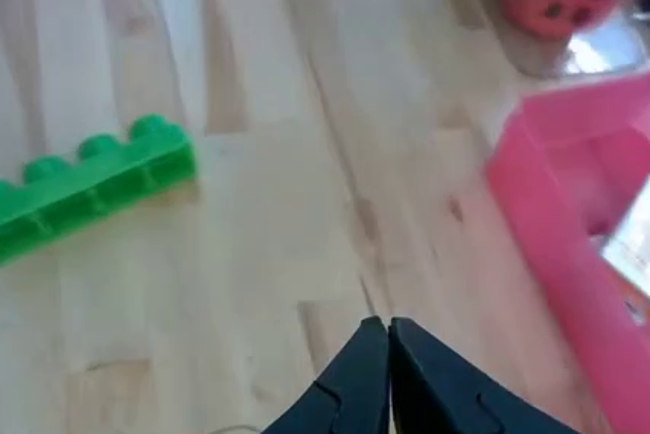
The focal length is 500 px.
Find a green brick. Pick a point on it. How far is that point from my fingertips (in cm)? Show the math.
Where the fingertips would meet: at (399, 348), depth: about 10.9 cm
Green brick: at (12, 218), depth: about 26.0 cm
Forward = object depth - fingertip depth = 26.0 - 10.9 = 15.1 cm
Right of the fingertips: about -19.0 cm
Down from the fingertips: about -4.2 cm
Straight-line distance = sqrt(forward^2 + right^2 + down^2) = sqrt(15.1^2 + (-19.0)^2 + (-4.2)^2) = 24.6 cm
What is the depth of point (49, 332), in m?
0.272
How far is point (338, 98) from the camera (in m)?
0.372
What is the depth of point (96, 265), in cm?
29.0
